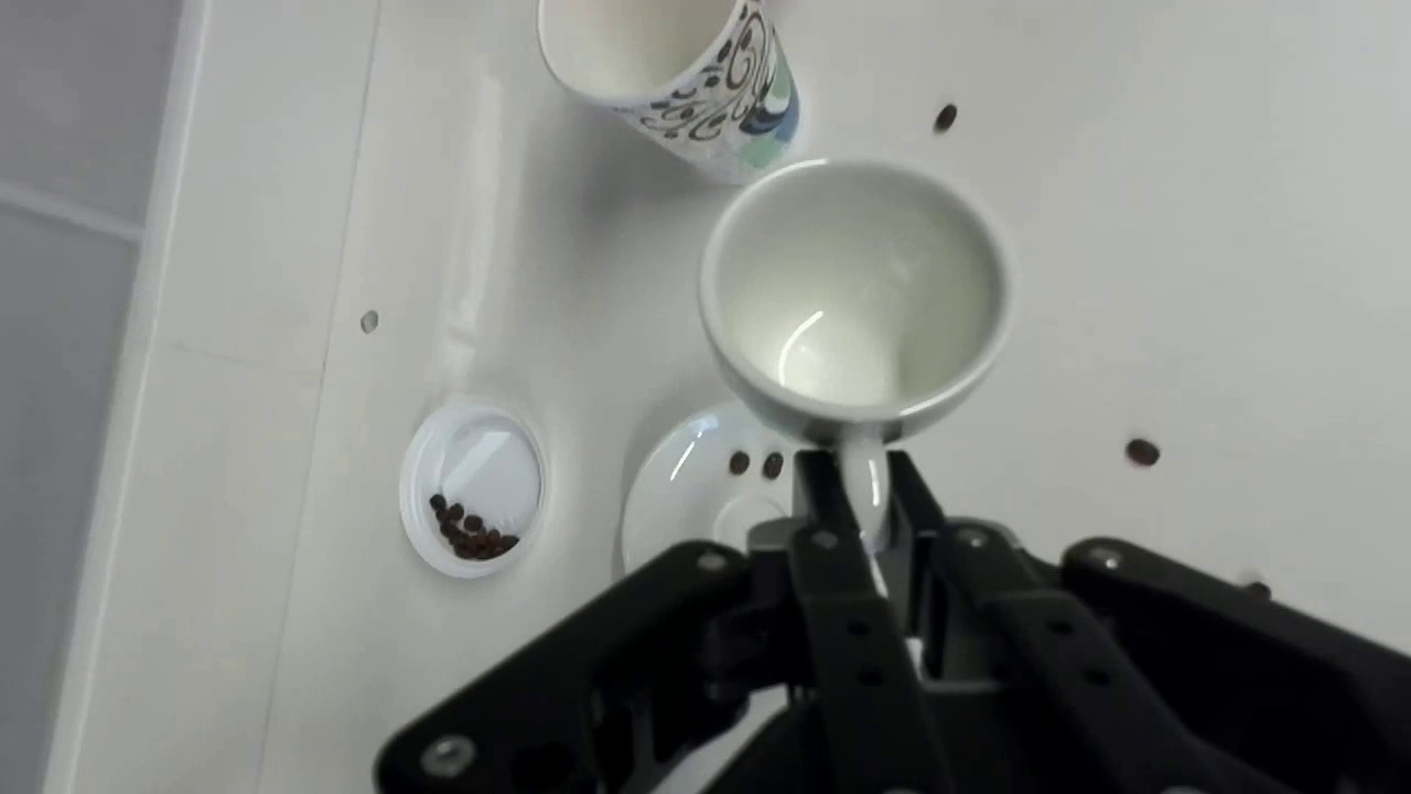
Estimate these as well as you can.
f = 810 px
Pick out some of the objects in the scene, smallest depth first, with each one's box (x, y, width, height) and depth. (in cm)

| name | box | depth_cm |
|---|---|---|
| brown coffee bean | [1125, 438, 36, 30] | 31.7 |
| white saucer | [621, 401, 180, 171] | 38.2 |
| white plastic lid | [400, 397, 145, 181] | 43.9 |

